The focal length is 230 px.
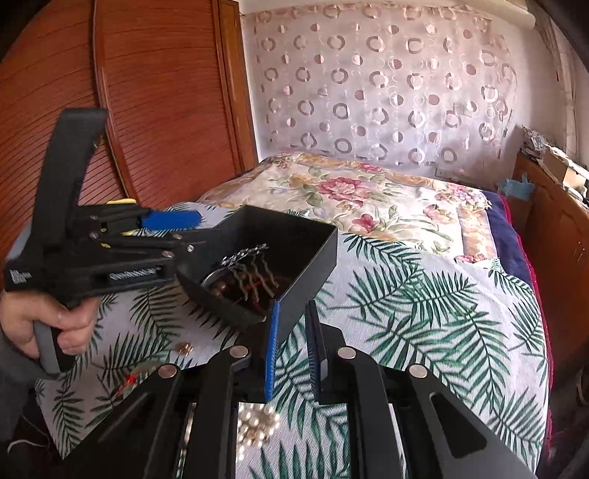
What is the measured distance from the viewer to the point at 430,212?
2.850 ft

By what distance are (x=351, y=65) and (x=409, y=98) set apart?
528mm

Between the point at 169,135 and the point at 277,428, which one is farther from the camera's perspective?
the point at 169,135

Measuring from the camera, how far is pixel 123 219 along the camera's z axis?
6.23 inches

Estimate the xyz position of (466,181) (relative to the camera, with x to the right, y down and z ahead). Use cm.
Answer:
(147.1, -51.8, 153.4)

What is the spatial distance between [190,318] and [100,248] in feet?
0.480

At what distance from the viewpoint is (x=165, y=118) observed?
81.2 centimetres

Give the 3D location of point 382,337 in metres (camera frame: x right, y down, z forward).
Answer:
(0.081, 0.089, 0.188)

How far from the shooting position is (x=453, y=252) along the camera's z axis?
25.51 inches

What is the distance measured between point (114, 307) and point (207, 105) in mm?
1125

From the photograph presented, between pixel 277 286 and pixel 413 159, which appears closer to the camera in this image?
pixel 277 286

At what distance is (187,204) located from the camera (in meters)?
0.455

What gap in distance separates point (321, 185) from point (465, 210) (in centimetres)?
72.1

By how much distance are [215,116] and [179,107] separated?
0.824 ft

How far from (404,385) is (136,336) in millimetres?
268

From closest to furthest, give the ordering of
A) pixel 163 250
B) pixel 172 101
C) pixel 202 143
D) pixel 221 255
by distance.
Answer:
pixel 163 250 → pixel 221 255 → pixel 172 101 → pixel 202 143

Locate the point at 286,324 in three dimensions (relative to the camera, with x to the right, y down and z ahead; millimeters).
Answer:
(-7, 72, 187)

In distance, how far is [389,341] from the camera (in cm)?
18.4

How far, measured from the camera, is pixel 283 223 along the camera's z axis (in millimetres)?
265

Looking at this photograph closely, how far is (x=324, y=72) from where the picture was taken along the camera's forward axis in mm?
1579

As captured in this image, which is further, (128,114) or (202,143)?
(202,143)

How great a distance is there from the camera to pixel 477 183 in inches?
58.48

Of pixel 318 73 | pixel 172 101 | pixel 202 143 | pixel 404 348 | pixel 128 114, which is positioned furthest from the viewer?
pixel 318 73
